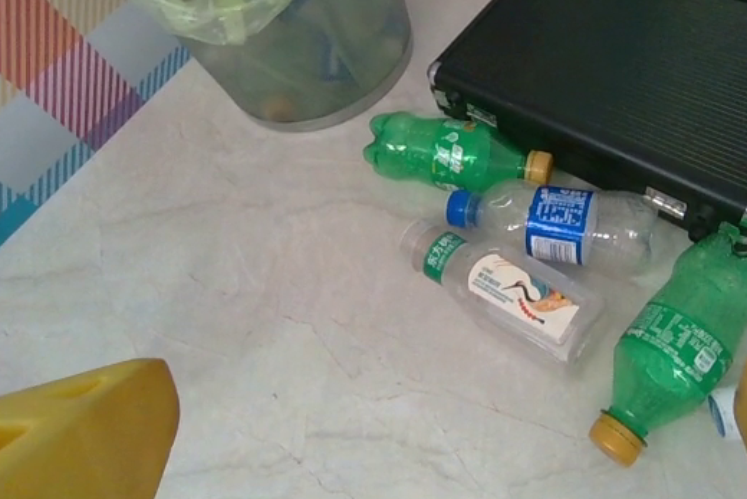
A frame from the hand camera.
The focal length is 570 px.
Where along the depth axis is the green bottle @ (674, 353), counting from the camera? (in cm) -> 33.7 centimeters
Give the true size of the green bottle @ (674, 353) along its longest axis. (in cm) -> 15.4 centimeters
